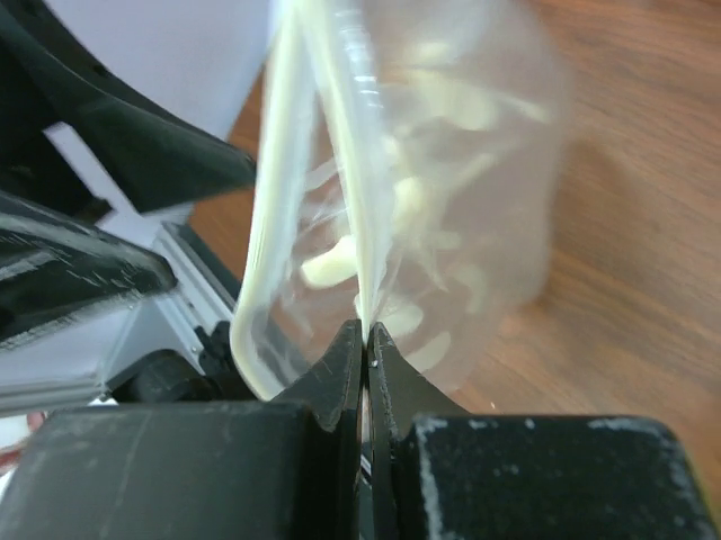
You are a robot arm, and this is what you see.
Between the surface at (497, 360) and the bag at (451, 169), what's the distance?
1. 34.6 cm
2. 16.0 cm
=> 2.
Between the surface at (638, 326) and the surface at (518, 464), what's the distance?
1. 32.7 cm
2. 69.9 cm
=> 1.
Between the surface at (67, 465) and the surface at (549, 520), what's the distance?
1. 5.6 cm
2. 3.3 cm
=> 2.
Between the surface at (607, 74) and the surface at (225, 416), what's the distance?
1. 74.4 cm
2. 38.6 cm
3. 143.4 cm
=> 2.
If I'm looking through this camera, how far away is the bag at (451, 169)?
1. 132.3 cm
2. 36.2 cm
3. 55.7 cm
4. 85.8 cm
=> 2.
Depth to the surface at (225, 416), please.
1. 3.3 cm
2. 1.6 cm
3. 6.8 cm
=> 1.
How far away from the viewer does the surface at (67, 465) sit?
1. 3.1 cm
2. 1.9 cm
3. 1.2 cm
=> 1.
